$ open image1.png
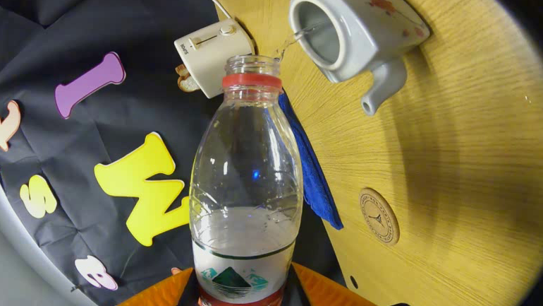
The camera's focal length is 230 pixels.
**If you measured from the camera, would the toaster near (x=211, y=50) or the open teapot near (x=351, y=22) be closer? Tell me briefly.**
The open teapot is nearer.

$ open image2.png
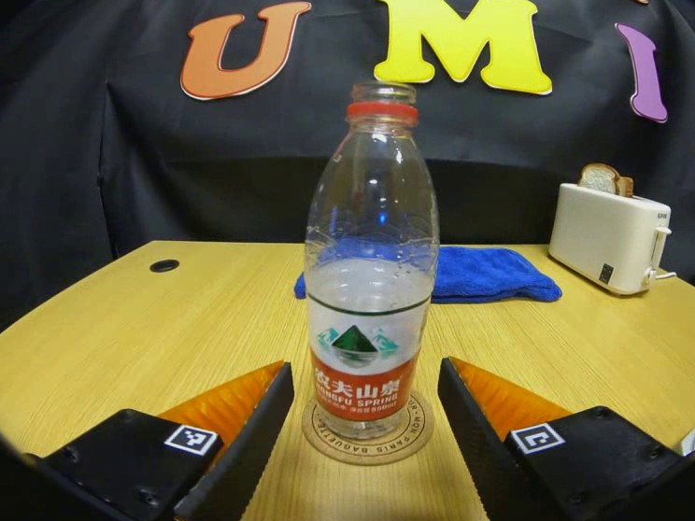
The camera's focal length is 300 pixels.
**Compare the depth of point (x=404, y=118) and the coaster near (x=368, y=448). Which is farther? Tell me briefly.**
The coaster near (x=368, y=448) is more distant.

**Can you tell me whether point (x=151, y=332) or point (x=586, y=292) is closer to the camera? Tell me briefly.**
Closer: point (x=151, y=332)

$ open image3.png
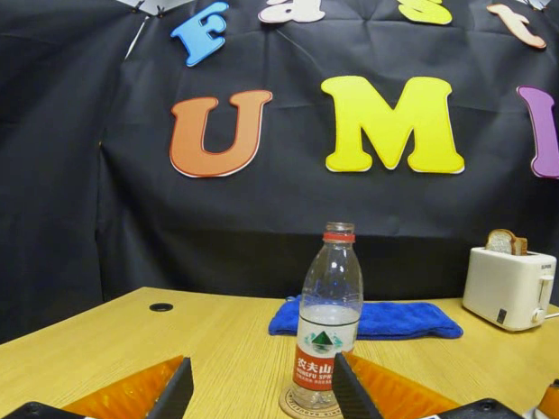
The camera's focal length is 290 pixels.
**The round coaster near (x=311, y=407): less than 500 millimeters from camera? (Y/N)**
Y

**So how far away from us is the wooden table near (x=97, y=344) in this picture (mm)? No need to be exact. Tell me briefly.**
It's 322 millimeters away.

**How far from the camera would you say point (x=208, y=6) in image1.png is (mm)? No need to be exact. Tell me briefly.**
Maybe 560 millimeters.

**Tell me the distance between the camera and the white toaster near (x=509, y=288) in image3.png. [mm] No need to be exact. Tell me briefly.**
I'd say 356 millimeters.

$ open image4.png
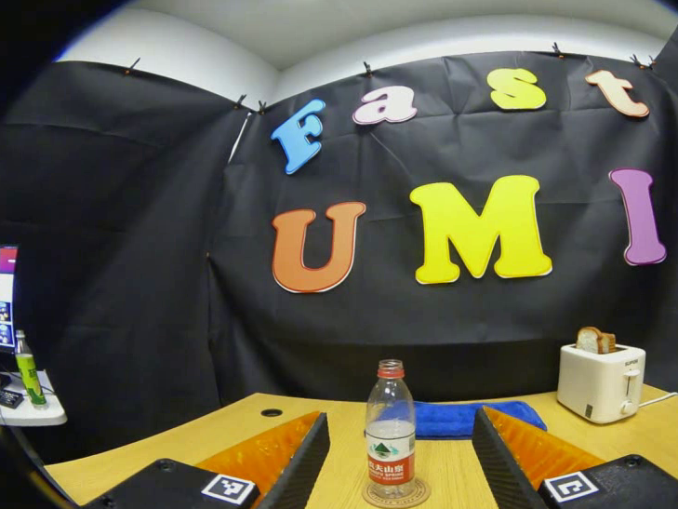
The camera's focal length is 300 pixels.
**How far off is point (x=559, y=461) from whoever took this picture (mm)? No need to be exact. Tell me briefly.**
Estimated at 59 millimeters.

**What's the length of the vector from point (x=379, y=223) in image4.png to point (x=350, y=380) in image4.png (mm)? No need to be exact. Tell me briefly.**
I get 457 millimeters.

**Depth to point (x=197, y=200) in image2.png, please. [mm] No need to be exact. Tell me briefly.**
Roughly 521 millimeters from the viewpoint.

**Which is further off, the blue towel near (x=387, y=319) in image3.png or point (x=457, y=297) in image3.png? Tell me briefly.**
That would be point (x=457, y=297) in image3.png.

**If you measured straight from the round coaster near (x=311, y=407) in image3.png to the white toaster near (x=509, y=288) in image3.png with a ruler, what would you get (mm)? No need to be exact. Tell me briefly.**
approx 397 millimeters

